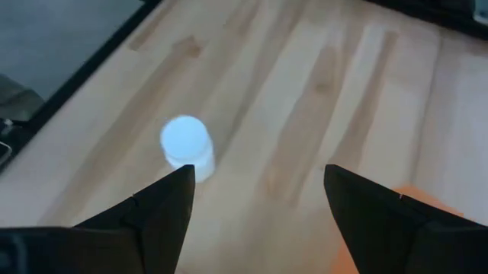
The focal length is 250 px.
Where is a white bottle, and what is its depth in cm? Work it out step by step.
Location: (185, 140)
Opposite edges: (167, 160), (210, 138)
Apparent size = √((210 − 167)² + (160 − 138)²) = 48 px
Physical size ≈ 3.7 cm
Depth = focal length × physical size / apparent size = 250 × 3.7 / 48 = 19.3 cm
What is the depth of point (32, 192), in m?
0.236
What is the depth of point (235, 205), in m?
0.237
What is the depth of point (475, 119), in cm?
28.5
